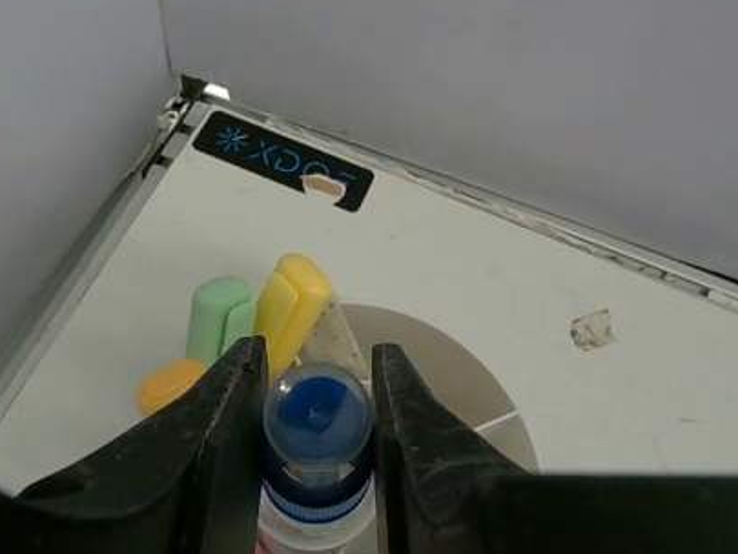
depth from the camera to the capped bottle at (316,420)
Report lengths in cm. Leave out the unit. 12.3
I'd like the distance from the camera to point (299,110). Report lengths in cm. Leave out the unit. 46.8
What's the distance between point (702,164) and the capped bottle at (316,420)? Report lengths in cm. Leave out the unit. 35.1
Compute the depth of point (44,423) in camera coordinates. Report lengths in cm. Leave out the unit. 34.4
